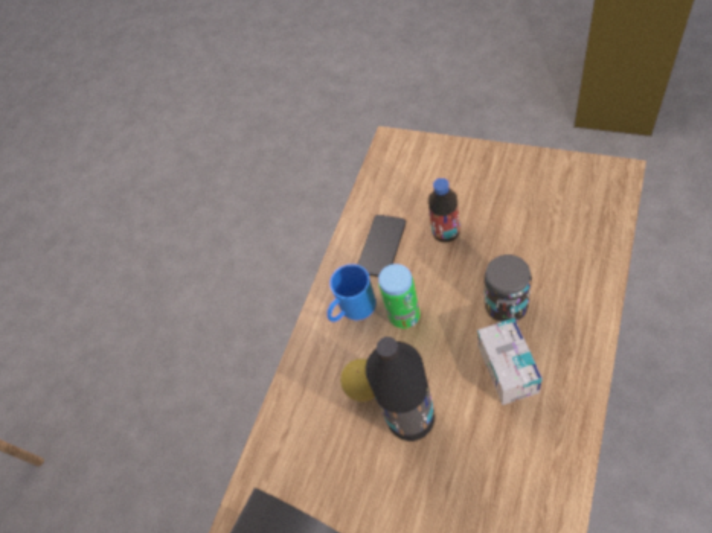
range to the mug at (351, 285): 1.3 m
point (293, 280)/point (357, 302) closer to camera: point (357, 302)
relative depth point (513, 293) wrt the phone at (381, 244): -0.2 m
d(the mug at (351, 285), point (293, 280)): 0.8 m
